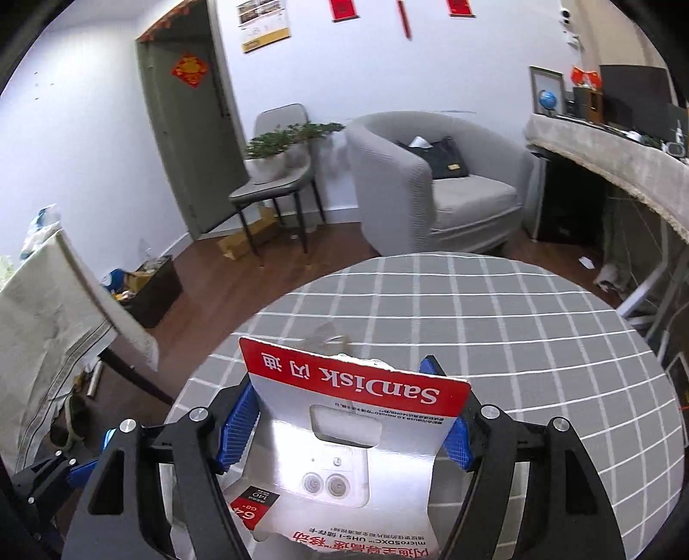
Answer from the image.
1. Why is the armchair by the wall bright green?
The armchair by the wall is grey, not bright green.
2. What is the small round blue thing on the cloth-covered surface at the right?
It looks like a small globe.
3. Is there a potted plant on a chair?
Yes, there is.
4. Let me know the depth of the red-and-white SanDisk card package at 344,430. Use a full sentence.
The estimated depth of the red-and-white SanDisk card package at 344,430 from the camera is 0.09 m.
5. Quick check: how far is the spot at pixel 454,292 from the red-and-white SanDisk card package at 344,430? Use a full sentence.
A string stretched from the spot at pixel 454,292 to the red-and-white SanDisk card package at 344,430 would measure 0.21 m.
6. how much further is the spot at pixel 185,198 than the spot at pixel 181,291 from the cam
Use a full sentence.
The spot at pixel 185,198 is farther from the camera than the spot at pixel 181,291 by 0.52 m.
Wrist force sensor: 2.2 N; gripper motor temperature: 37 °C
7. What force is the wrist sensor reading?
The wrist force sensor reads 2.2 N.
